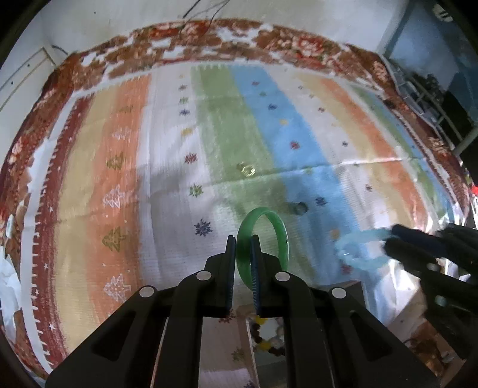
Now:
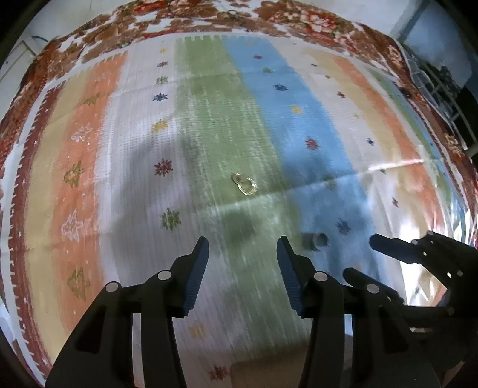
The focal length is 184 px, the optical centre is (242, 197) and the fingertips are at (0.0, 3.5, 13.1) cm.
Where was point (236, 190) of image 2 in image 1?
[241, 173]
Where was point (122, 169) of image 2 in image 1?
[159, 158]
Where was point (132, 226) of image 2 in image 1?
[167, 194]
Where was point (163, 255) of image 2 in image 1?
[190, 215]
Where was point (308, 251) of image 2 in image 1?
[293, 215]
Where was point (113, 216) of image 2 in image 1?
[151, 188]
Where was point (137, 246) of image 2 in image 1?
[170, 208]
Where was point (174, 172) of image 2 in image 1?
[198, 161]
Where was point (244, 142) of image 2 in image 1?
[246, 143]
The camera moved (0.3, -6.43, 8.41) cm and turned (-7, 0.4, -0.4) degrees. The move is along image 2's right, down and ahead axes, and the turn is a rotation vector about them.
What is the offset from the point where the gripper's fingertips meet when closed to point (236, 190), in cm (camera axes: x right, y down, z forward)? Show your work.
Same point in image 1: (241, 173)
Lens distortion: small
Without the rotation = (241, 173) rotated by (7, -0.4, 0.4) degrees = (240, 150)
Disparity in y = 150 − 190 = -40 px
Pixels from centre = 150 − 197 = -47 px
Depth = (focal length × move down − pixels from centre × move ahead) ÷ disparity = (184 × (-6.43) − (-47) × 8.41) ÷ (-40) = (-1183.12 − (-395.27)) ÷ (-40) = -787.85 ÷ (-40) = 19.7 cm
Right of the camera = (x − centre x) × depth ÷ focal length = (236 − 242) × 19.7 ÷ 184 = -0.6 cm
Down from the camera = (y − centre y) × depth ÷ focal length = (190 − 197) × 19.7 ÷ 184 = -0.7 cm
Offset = (right, down, depth) − fingertips = (-0.6, -0.7, 19.7) − (0.0, 3.5, 13.1) = (-0.6, -4.2, 6.6) cm
Would closing now pinch that exact spot? no
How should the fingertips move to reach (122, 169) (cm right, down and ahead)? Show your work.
Same point in image 1: (159, 158)
Lens distortion: large, but it has little effect on this depth
Without the rotation = (159, 158) rotated by (7, -0.4, 0.4) degrees = (155, 133)
Disparity in y = 133 − 169 = -36 px
Pixels from centre = 133 − 197 = -64 px
Depth = (focal length × move down − pixels from centre × move ahead) ÷ disparity = (184 × (-6.43) − (-64) × 8.41) ÷ (-36) = (-1183.12 − (-538.24)) ÷ (-36) = -644.88 ÷ (-36) = 17.9 cm
Right of the camera ≈ -13.9 cm
Down from the camera ≈ -3.2 cm
Offset = (right, down, depth) − fingertips = (-13.9, -3.2, 17.9) − (0.0, 3.5, 13.1) = (-13.9, -6.7, 4.8) cm
Would closing now pinch that exact spot? no
